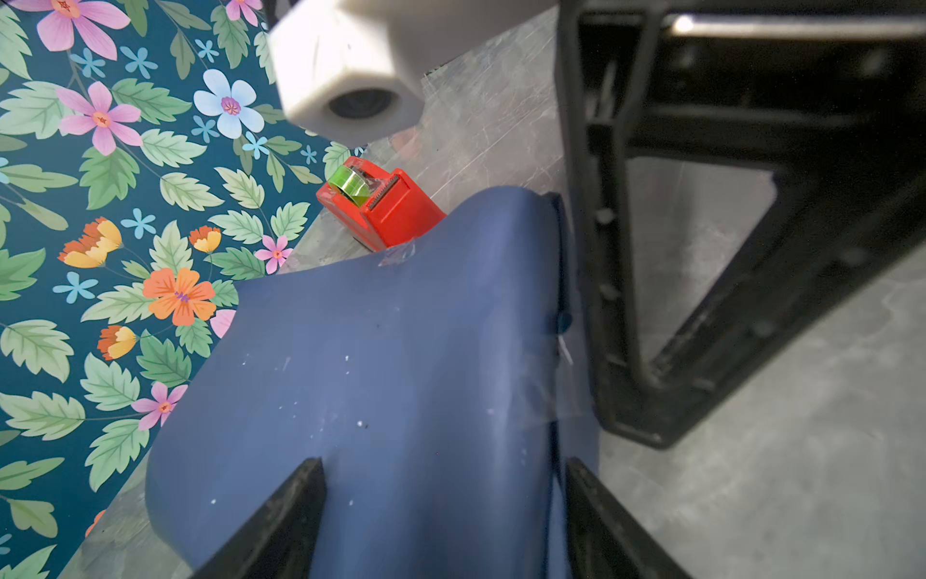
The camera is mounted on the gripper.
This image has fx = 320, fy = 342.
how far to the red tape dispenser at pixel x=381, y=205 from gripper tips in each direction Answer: left by 0.044 m, then up by 0.033 m, then forward by 0.183 m
